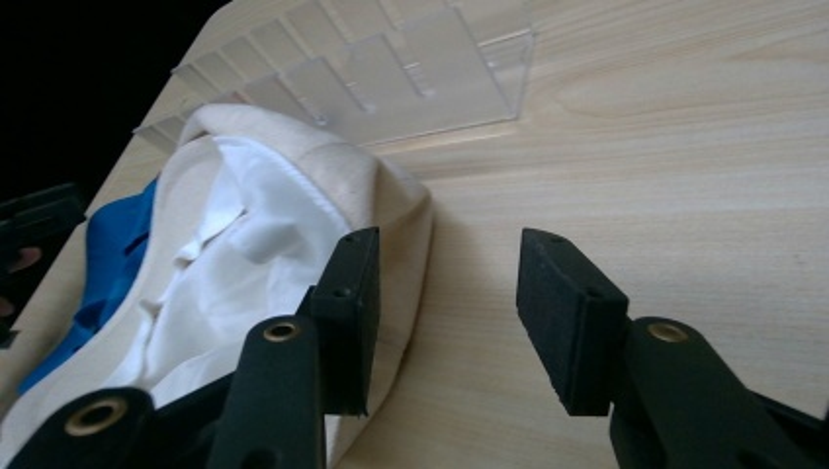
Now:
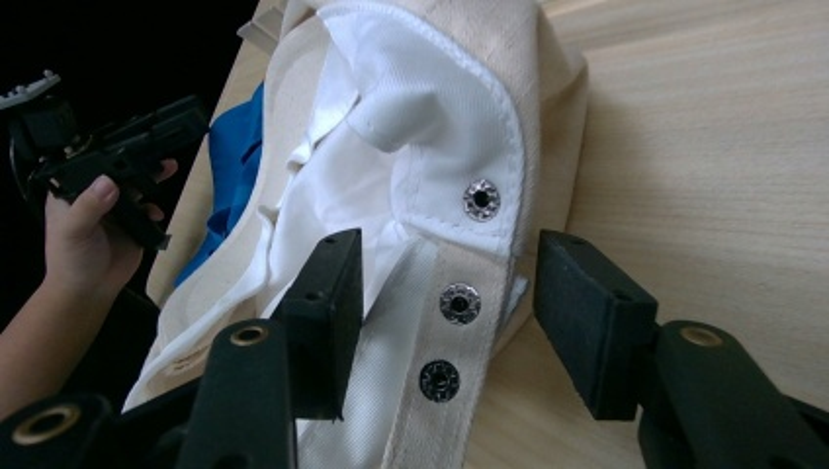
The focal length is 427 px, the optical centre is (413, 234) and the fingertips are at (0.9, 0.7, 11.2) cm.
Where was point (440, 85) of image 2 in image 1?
[300, 217]
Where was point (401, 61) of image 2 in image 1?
[274, 198]
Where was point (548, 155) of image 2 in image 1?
[399, 261]
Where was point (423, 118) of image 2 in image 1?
[291, 236]
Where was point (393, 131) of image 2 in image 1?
[264, 249]
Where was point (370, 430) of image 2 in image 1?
out of view
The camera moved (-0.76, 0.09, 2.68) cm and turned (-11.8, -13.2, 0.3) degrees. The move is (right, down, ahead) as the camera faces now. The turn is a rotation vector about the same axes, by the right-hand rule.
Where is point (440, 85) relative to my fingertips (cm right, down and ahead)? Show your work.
In image 1: (300, 217)
Lens distortion: small
Corrected for the turn = (300, 217) rotated by (11.8, 13.2, -0.3) degrees = (399, 129)
Parallax in y = 129 − 85 = 44 px
Pixels from centre = 129 − 234 = -105 px
Depth = (focal length × move down − pixels from centre × move ahead) ÷ parallax = (427 × 0.09 − (-105) × 2.68) ÷ 44 = (38.43 − (-281.4)) ÷ 44 = 319.83 ÷ 44 = 7.3 cm
Right of the camera = (x − centre x) × depth ÷ focal length = (440 − 413) × 7.3 ÷ 427 = 0.5 cm
Down from the camera = (y − centre y) × depth ÷ focal length = (85 − 234) × 7.3 ÷ 427 = -2.5 cm
Offset = (right, down, depth) − fingertips = (0.5, -2.5, 7.3) − (0.9, 0.7, 11.2) = (-0.4, -3.2, -3.9) cm
Would the fingertips close on that exact spot? no
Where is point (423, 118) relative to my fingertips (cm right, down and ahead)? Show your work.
In image 1: (291, 236)
Lens distortion: small
Corrected for the turn = (291, 236) rotated by (11.8, 13.2, -0.3) degrees = (391, 148)
Parallax in x = 391 − 423 = -32 px
Pixels from centre = 391 − 413 = -22 px
Depth = (focal length × move right − pixels from centre × move ahead) ÷ parallax = (427 × (-0.76) − (-22) × 2.68) ÷ (-32) = (-324.52 − (-58.96)) ÷ (-32) = -265.56 ÷ (-32) = 8.3 cm
Right of the camera = (x − centre x) × depth ÷ focal length = (423 − 413) × 8.3 ÷ 427 = 0.2 cm
Down from the camera = (y − centre y) × depth ÷ focal length = (118 − 234) × 8.3 ÷ 427 = -2.3 cm
Offset = (right, down, depth) − fingertips = (0.2, -2.3, 8.3) − (0.9, 0.7, 11.2) = (-0.7, -3.0, -2.9) cm
Would the fingertips close on that exact spot? no
